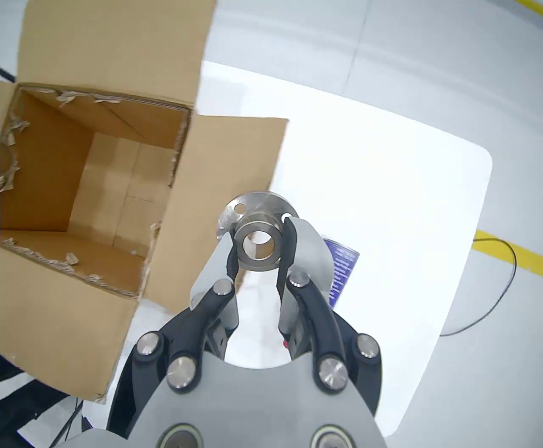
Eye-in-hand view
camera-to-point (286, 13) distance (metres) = 0.987
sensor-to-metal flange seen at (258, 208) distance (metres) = 0.136
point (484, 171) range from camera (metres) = 0.374
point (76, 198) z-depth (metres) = 0.406
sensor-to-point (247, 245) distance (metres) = 0.137
